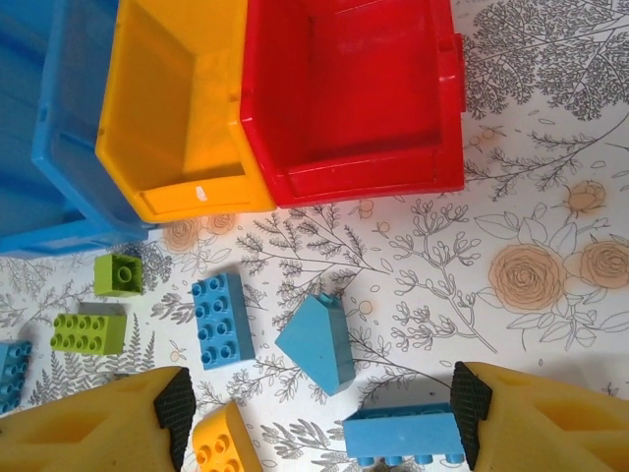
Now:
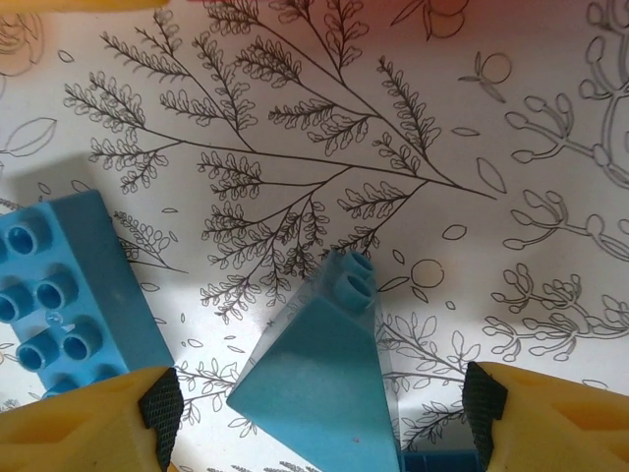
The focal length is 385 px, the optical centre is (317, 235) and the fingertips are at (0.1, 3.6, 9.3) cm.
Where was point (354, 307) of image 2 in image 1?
[323, 302]
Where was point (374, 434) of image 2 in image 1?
[328, 354]
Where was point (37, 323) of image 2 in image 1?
[208, 321]
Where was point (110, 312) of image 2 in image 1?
[236, 318]
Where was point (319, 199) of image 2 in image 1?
[323, 276]
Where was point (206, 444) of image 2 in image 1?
[262, 407]
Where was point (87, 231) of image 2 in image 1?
[234, 287]
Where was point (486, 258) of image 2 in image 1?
[388, 299]
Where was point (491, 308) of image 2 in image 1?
[393, 323]
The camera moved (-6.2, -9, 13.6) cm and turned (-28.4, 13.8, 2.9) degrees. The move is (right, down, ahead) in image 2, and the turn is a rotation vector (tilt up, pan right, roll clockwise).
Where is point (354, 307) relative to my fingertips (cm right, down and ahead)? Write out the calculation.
Match in image 1: (323, 302)
Lens distortion: small
Corrected for the turn = (323, 302) rotated by (28.4, -13.8, -2.9) degrees = (224, 106)
Shift in y = 106 - 307 = -201 px
Pixels from centre = 106 - 235 = -129 px
Depth = (focal length · move down - pixels from centre · move ahead) / shift = (385 · (-9) - (-129) · 13.6) / (-201) = (-3465 - (-1754.4)) / (-201) = -1710.6 / (-201) = 8.5 cm
Right of the camera = (x - centre x) · depth / focal length = (354 - 317) · 8.5 / 385 = 0.8 cm
Down from the camera = (y - centre y) · depth / focal length = (307 - 235) · 8.5 / 385 = 1.6 cm
Offset = (right, down, depth) - fingertips = (0.8, 1.6, 8.5) - (0.1, 3.6, 9.3) = (0.7, -2.0, -0.8) cm
If I closed now, would that point be between the fingertips? no
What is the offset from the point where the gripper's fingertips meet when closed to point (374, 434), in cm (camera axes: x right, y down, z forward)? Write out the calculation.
Match in image 1: (328, 354)
Lens distortion: small
Corrected for the turn = (328, 354) rotated by (28.4, -13.8, -2.9) degrees = (234, 160)
Shift in y = 160 - 434 = -274 px
Pixels from centre = 160 - 235 = -75 px
Depth = (focal length · move down - pixels from centre · move ahead) / shift = (385 · (-9) - (-75) · 13.6) / (-274) = (-3465 - (-1020)) / (-274) = -2445 / (-274) = 8.9 cm
Right of the camera = (x - centre x) · depth / focal length = (374 - 317) · 8.9 / 385 = 1.3 cm
Down from the camera = (y - centre y) · depth / focal length = (434 - 235) · 8.9 / 385 = 4.6 cm
Offset = (right, down, depth) - fingertips = (1.3, 4.6, 8.9) - (0.1, 3.6, 9.3) = (1.2, 1.0, -0.4) cm
If I closed now, would that point be between the fingertips? yes
